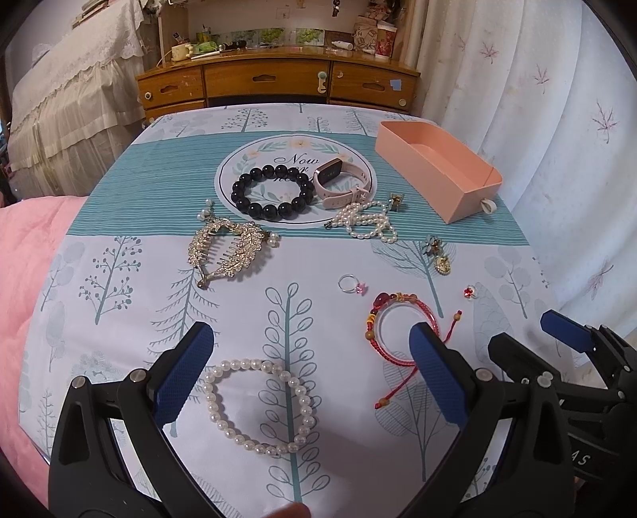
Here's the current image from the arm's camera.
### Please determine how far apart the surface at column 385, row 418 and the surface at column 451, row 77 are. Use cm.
It comes to 87.5 centimetres.

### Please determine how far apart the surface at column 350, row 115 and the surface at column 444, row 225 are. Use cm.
It comes to 31.0 centimetres.

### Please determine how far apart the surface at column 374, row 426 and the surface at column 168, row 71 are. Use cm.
It comes to 118.9 centimetres.

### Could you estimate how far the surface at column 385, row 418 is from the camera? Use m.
Maybe 0.136 metres.

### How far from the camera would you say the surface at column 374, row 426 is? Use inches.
That's 5.2 inches.

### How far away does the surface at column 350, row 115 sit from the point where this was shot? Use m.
Approximately 0.433 metres.

